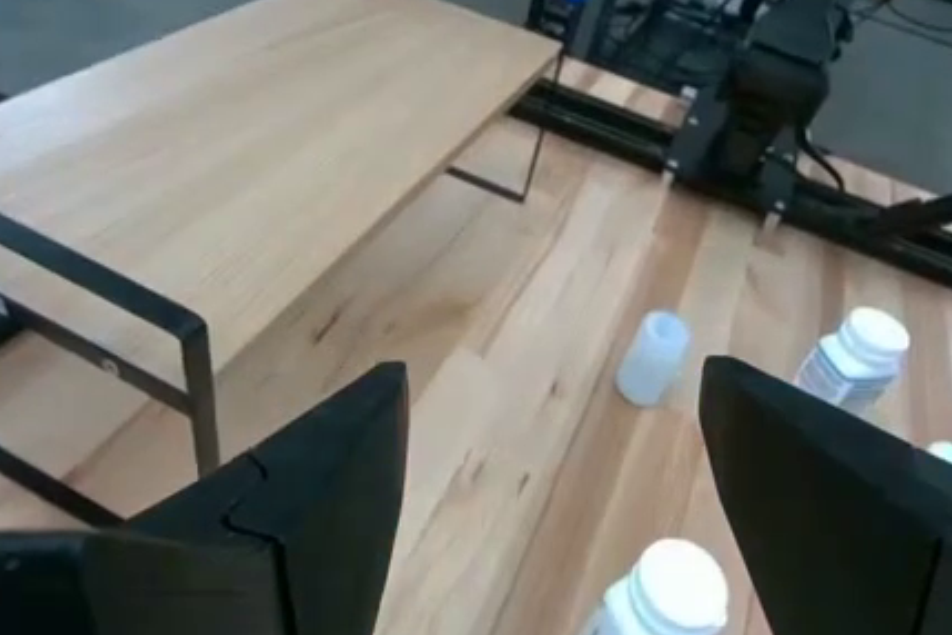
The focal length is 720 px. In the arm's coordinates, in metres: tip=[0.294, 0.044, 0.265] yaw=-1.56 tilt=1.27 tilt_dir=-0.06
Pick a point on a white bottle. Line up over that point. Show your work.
White bottle: pixel (662, 616)
Where the gripper would land: below the picture
Offset right in the picture ~ 0.104 m
Offset up in the picture ~ 0.068 m
Picture right, in the arm's axes = (cos(yaw), sin(yaw)) = (cos(-1.56), sin(-1.56)) = (0.011, -1.000)
Picture up, in the arm's axes = (-sin(yaw), cos(yaw)) = (1.000, 0.011)
Move = offset right * picture right + offset up * picture up = 0.104 * (0.011, -1.000) + 0.068 * (1.000, 0.011) = (0.069, -0.103) m
Goal = tip + move = (0.294, 0.044) + (0.069, -0.103) = (0.363, -0.059) m
Distance to move = sqrt(0.069**2 + (-0.103)**2) = 0.124 m
Lined up already (within 0.02 m)? 0.124 >= 0.02, so no
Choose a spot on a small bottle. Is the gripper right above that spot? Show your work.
Small bottle: pixel (651, 363)
Where the gripper would land: below the picture
Offset right in the picture ~ 0.146 m
Offset up in the picture ~ 0.252 m
Picture right, in the arm's axes = (cos(yaw), sin(yaw)) = (cos(-1.56), sin(-1.56)) = (0.011, -1.000)
Picture up, in the arm's axes = (-sin(yaw), cos(yaw)) = (1.000, 0.011)
Move = offset right * picture right + offset up * picture up = 0.146 * (0.011, -1.000) + 0.252 * (1.000, 0.011) = (0.254, -0.143) m
Goal = tip + move = (0.294, 0.044) + (0.254, -0.143) = (0.548, -0.099) m
Distance to move = sqrt(0.254**2 + (-0.143)**2) = 0.291 m
Lined up (within 0.02 m)? 0.291 >= 0.02, so no
